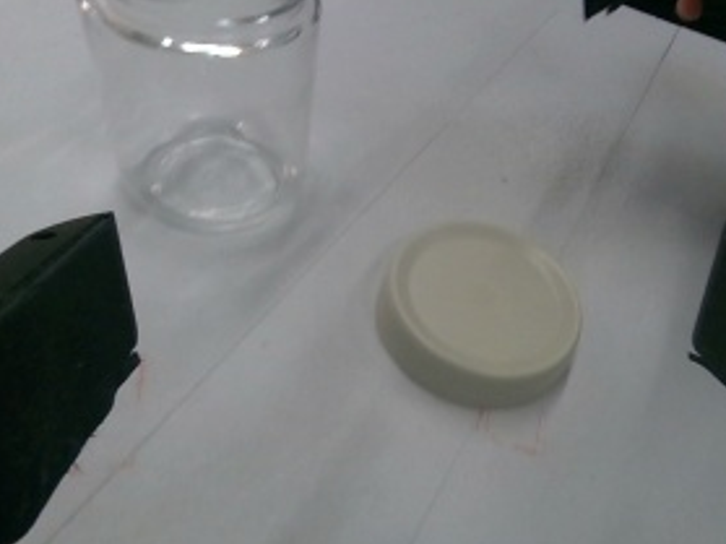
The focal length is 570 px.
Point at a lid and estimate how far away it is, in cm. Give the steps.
Position in the image: (480, 313)
Edges: (389, 271), (571, 362)
Span in the image = √((571 - 389)² + (362 - 271)²) = 203 px
Real span ≈ 7.9 cm
Distance = focal length · real span / span in the image = 570 · 7.9 / 203 = 22.2 cm
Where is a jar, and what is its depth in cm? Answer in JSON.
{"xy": [199, 97], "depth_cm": 20.1}
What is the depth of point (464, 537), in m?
0.186
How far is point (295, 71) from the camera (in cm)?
21.5
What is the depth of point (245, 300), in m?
0.231
